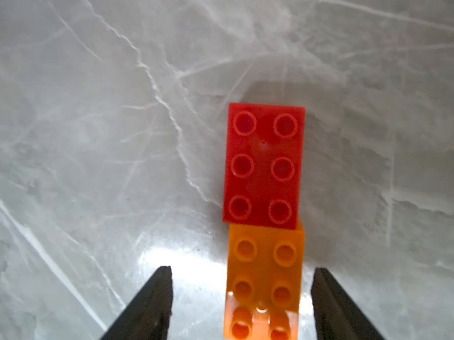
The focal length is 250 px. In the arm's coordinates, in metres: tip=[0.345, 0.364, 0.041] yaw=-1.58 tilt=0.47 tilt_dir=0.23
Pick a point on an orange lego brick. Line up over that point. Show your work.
Orange lego brick: pixel (264, 262)
Going straight down, the gripper lands at: (246, 268)
Gap right in the image ≈ 0.008 m
Gap up in the image ≈ 0.002 m
Image right, in the arm's axes = (cos(yaw), sin(yaw)) = (cos(-1.58), sin(-1.58)) = (-0.009, -1.000)
Image up, in the arm's axes = (-sin(yaw), cos(yaw)) = (1.000, -0.009)
Move = gap right × image right + gap up × image up = 0.008 × (-0.009, -1.000) + 0.002 × (1.000, -0.009) = (0.002, -0.008) m
New position = tip + move = (0.345, 0.364) + (0.002, -0.008) = (0.347, 0.356) m
Length of the move = √(0.002² + (-0.008)²) = 0.008 m
Lined up already (within 0.02 m)? 0.008 < 0.02, so yes
